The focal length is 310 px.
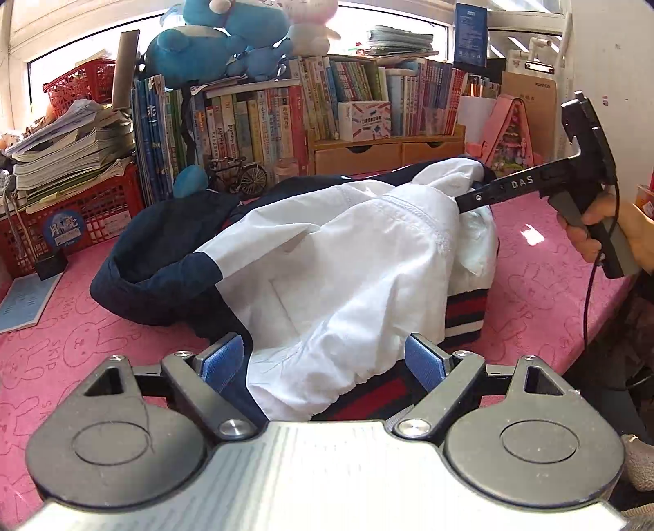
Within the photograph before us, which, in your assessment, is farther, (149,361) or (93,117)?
(93,117)

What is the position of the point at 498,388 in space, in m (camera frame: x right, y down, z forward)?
(0.056, 0.040, 0.082)

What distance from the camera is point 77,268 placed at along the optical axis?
41.1 cm

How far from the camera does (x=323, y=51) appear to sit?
58.1cm

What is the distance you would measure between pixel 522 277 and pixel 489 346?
15.1 cm

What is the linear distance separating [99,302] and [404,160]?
725 mm

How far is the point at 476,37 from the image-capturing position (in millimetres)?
627

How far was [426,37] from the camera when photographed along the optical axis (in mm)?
675

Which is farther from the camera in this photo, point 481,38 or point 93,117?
point 481,38

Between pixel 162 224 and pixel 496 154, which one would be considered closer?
pixel 162 224

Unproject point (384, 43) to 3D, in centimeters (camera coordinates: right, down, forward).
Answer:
(15.5, -58.7, 64.7)

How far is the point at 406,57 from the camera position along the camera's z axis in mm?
656

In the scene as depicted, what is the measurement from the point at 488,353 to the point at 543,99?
2.669 ft

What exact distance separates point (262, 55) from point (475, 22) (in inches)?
25.05

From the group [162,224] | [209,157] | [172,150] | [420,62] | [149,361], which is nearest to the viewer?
[149,361]

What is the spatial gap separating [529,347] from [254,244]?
293 millimetres

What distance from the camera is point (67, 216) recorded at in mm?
420

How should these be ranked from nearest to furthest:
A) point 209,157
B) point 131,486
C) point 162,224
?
1. point 131,486
2. point 162,224
3. point 209,157

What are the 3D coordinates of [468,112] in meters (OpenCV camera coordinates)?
(0.418, -0.450, 0.750)

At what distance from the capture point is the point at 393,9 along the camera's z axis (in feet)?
2.231

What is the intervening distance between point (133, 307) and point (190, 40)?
0.490m

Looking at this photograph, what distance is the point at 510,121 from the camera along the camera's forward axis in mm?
616

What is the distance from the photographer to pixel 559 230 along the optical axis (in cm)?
47.1
